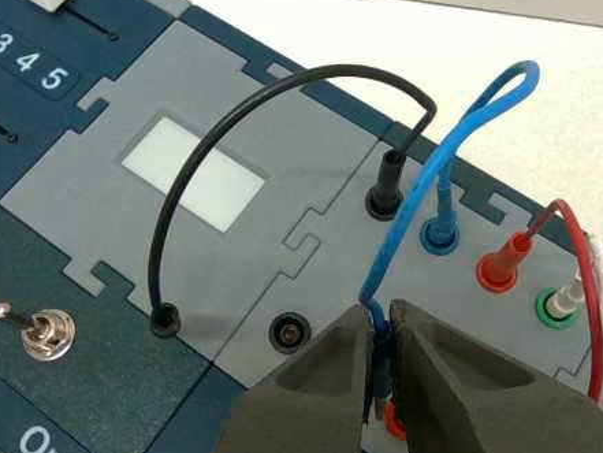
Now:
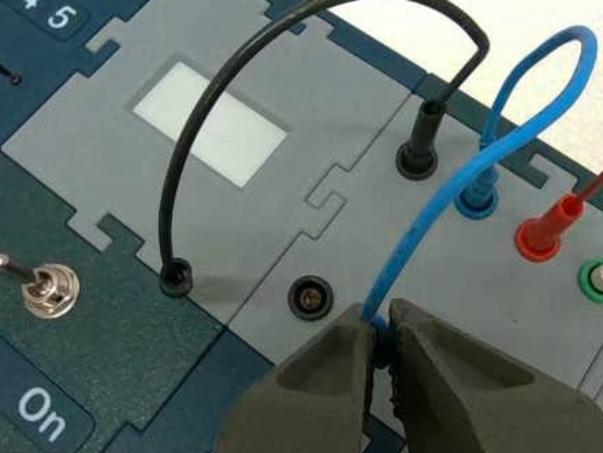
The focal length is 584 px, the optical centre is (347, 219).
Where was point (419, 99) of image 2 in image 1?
[385, 145]
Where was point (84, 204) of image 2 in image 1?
[78, 252]
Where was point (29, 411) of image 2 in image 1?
[29, 448]
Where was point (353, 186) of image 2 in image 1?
[327, 228]
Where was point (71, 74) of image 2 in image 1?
[64, 131]
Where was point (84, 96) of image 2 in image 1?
[75, 151]
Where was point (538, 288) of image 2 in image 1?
[498, 316]
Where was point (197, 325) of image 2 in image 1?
[185, 362]
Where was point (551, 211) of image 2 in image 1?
[506, 246]
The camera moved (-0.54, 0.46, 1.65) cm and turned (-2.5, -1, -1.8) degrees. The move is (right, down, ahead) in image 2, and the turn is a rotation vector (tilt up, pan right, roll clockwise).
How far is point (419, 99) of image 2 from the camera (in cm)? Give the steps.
In image 1: (385, 145)
Lens distortion: small
Without the rotation = (385, 145) rotated by (2.5, 1, 1.8) degrees = (398, 120)
Disparity in x = 398 - 419 = -21 px
Pixels from centre = 398 - 347 = 51 px
Depth = (focal length * move right - pixels from centre * move ahead) / disparity = (584 * (-0.54) - 51 * 1.65) / (-21) = (-315.36 - 84.15) / (-21) = -399.51 / (-21) = 19.0 cm
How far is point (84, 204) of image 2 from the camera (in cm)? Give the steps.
In image 1: (78, 252)
Lens distortion: small
Without the rotation = (78, 252) rotated by (2.5, 1, 1.8) degrees = (90, 218)
Disparity in y = 218 - 204 = 14 px
Pixels from centre = 218 - 219 = -1 px
Depth = (focal length * move down - pixels from centre * move ahead) / disparity = (584 * 0.46 - (-1) * 1.65) / 14 = (268.64 - (-1.65)) / 14 = 270.29 / 14 = 19.3 cm
